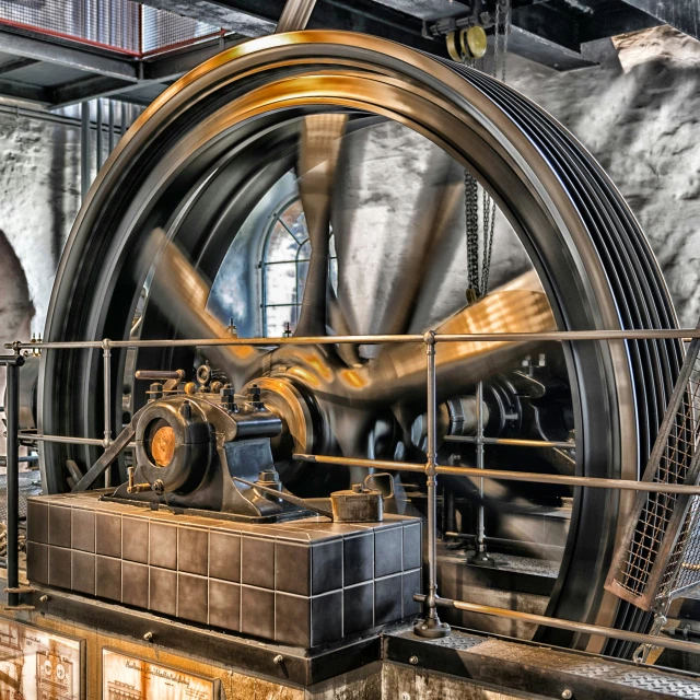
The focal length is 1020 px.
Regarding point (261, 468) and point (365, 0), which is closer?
point (261, 468)

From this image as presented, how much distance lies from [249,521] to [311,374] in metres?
1.03

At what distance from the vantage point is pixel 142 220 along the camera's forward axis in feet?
12.4

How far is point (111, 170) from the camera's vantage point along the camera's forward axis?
3.72 m

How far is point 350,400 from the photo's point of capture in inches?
132

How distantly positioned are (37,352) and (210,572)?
4.44 metres

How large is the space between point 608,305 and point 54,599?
171cm

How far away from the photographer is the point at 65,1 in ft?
19.7

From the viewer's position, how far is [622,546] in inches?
88.0

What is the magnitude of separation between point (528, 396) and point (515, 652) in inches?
92.0

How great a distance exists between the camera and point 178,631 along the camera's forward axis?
249 cm

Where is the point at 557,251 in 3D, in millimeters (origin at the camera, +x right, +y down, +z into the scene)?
(521, -249, 2555)

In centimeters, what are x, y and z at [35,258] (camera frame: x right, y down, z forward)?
(-247, -72, 800)

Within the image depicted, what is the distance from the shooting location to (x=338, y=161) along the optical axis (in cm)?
362

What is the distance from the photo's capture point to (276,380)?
11.3 ft

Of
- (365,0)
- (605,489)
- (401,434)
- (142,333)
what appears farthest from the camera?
(365,0)

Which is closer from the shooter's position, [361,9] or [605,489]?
[605,489]

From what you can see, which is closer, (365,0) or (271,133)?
(271,133)

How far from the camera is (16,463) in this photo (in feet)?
10.4

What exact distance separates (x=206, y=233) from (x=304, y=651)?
2267 millimetres

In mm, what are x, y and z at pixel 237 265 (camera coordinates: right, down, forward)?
(-881, -666, 7996)

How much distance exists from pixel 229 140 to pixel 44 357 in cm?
104

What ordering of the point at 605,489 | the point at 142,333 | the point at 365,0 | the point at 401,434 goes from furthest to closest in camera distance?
the point at 365,0, the point at 142,333, the point at 401,434, the point at 605,489
